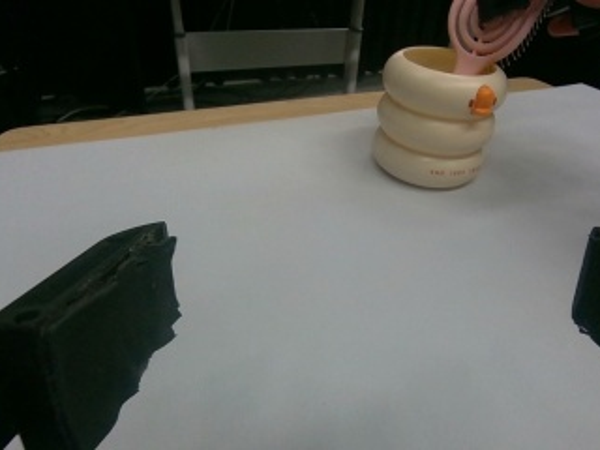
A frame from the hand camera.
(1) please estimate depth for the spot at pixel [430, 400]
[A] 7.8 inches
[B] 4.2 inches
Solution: A
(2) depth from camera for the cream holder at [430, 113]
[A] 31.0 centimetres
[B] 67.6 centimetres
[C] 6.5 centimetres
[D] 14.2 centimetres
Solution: A
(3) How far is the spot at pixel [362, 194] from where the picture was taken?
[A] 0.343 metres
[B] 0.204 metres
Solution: A
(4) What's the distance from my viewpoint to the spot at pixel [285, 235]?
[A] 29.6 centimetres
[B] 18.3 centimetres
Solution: A
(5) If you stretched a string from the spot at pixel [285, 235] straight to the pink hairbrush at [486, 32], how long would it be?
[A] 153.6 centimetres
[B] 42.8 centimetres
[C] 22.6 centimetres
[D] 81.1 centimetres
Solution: C
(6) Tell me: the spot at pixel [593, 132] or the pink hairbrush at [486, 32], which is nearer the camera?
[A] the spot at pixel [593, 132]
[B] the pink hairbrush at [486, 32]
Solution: B
